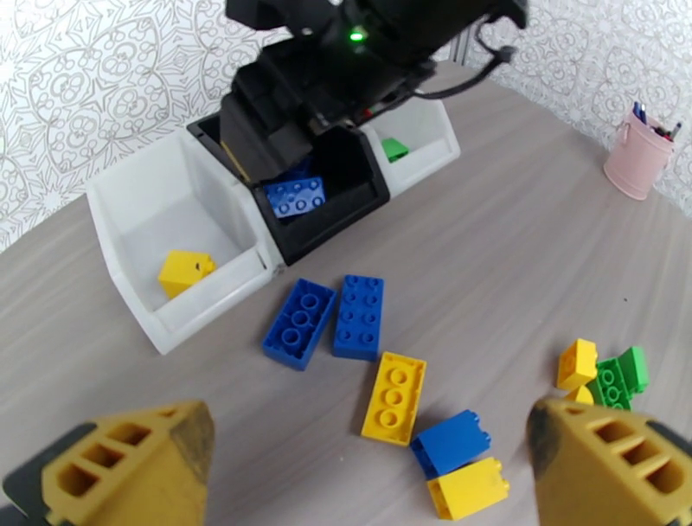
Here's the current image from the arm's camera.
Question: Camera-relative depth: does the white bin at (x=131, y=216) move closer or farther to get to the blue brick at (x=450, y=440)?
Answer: closer

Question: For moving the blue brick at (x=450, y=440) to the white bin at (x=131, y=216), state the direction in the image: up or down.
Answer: up

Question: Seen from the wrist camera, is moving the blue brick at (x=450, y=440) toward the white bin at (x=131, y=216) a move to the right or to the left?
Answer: left

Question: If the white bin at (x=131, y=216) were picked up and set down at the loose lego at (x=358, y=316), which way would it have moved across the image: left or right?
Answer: right

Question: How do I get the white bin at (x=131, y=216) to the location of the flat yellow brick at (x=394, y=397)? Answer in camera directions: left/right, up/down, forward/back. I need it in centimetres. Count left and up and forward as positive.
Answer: [-26.1, -13.7, -8.0]

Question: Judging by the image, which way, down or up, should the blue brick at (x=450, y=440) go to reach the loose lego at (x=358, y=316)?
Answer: up

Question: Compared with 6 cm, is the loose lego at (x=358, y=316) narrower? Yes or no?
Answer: Yes.

